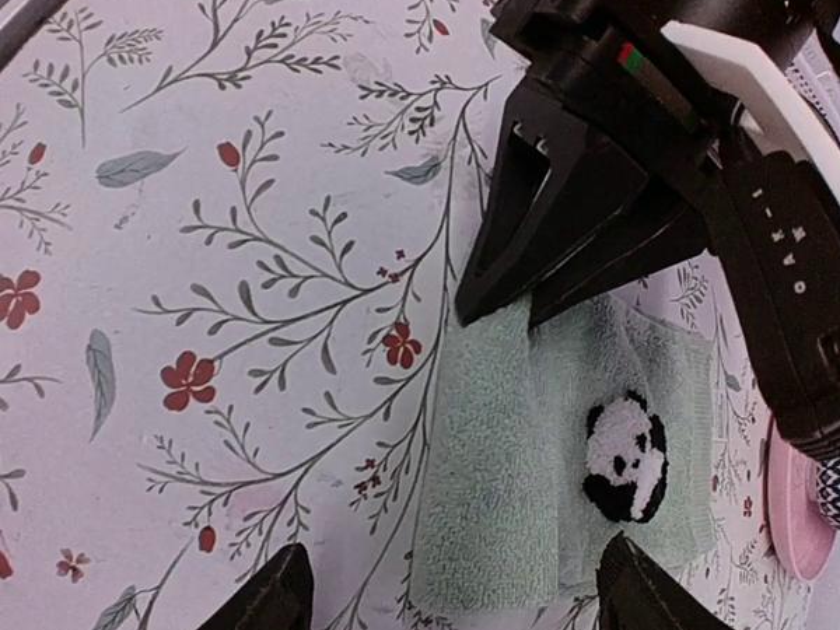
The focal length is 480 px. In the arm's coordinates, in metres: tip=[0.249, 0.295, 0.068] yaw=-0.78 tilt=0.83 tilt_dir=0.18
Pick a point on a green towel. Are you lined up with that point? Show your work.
Green towel: pixel (511, 535)
Going straight down, the gripper lands at: (354, 519)
Error right in the picture ≈ 0.033 m
Error up in the picture ≈ -0.002 m
Picture right, in the arm's axes = (cos(yaw), sin(yaw)) = (cos(-0.78), sin(-0.78)) = (0.711, -0.703)
Picture up, in the arm's axes = (-sin(yaw), cos(yaw)) = (0.703, 0.711)
Move = error right × picture right + error up × picture up = 0.033 × (0.711, -0.703) + (-0.002) × (0.703, 0.711) = (0.022, -0.025) m
Goal = tip + move = (0.249, 0.295) + (0.022, -0.025) = (0.271, 0.270) m
Length of the move = √(0.022² + (-0.025)²) = 0.033 m
Lined up (within 0.02 m)? 0.033 ≥ 0.02, so no
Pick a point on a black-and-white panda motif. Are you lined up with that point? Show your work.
Black-and-white panda motif: pixel (623, 483)
Going straight down, the gripper lands at: (354, 519)
Error right in the picture ≈ 0.108 m
Error up in the picture ≈ 0.003 m
Picture right, in the arm's axes = (cos(yaw), sin(yaw)) = (cos(-0.78), sin(-0.78)) = (0.711, -0.703)
Picture up, in the arm's axes = (-sin(yaw), cos(yaw)) = (0.703, 0.711)
Move = error right × picture right + error up × picture up = 0.108 × (0.711, -0.703) + 0.003 × (0.703, 0.711) = (0.079, -0.074) m
Goal = tip + move = (0.249, 0.295) + (0.079, -0.074) = (0.328, 0.221) m
Length of the move = √(0.079² + (-0.074)²) = 0.108 m
Lined up (within 0.02 m)? 0.108 ≥ 0.02, so no
